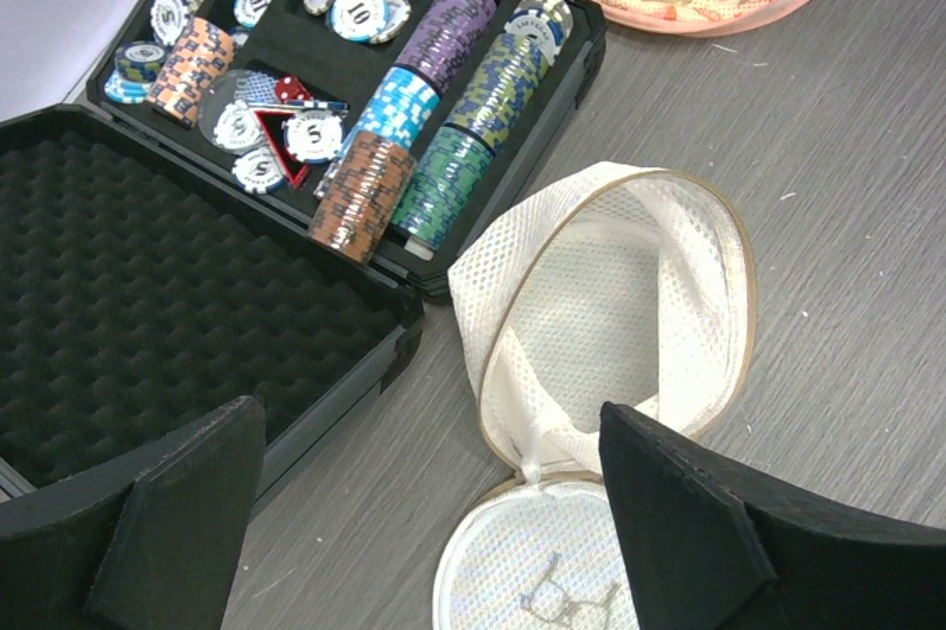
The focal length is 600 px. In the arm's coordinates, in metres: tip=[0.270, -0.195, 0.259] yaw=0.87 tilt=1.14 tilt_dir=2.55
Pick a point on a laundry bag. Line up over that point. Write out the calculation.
Laundry bag: at (602, 282)
Spot straight below the gripper: (517, 460)
Offset right in the picture: about 0.057 m
Offset up in the picture: about 0.114 m
Picture right, in the arm's axes = (cos(yaw), sin(yaw)) = (cos(0.87), sin(0.87)) = (0.645, 0.764)
Picture up, in the arm's axes = (-sin(yaw), cos(yaw)) = (-0.764, 0.645)
Move = offset right * picture right + offset up * picture up = 0.057 * (0.645, 0.764) + 0.114 * (-0.764, 0.645) = (-0.050, 0.117) m
Goal = tip + move = (0.270, -0.195) + (-0.050, 0.117) = (0.220, -0.078) m
Distance to move = sqrt((-0.050)^2 + 0.117^2) = 0.127 m
Lined up before the move (within 0.02 m)? 0.127 >= 0.02, so no
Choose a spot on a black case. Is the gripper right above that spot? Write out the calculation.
Black case: at (94, 296)
Spot straight below the gripper: (517, 460)
Offset right in the picture: about -0.237 m
Offset up in the picture: about 0.092 m
Picture right, in the arm's axes = (cos(yaw), sin(yaw)) = (cos(0.87), sin(0.87)) = (0.645, 0.764)
Picture up, in the arm's axes = (-sin(yaw), cos(yaw)) = (-0.764, 0.645)
Move = offset right * picture right + offset up * picture up = -0.237 * (0.645, 0.764) + 0.092 * (-0.764, 0.645) = (-0.223, -0.122) m
Goal = tip + move = (0.270, -0.195) + (-0.223, -0.122) = (0.047, -0.317) m
Distance to move = sqrt((-0.223)^2 + (-0.122)^2) = 0.254 m
Lined up (within 0.02 m)? 0.254 >= 0.02, so no
